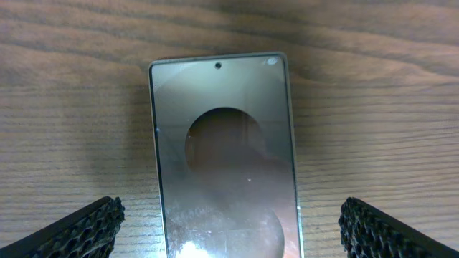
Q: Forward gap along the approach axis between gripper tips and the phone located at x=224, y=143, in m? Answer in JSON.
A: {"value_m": 0.044}
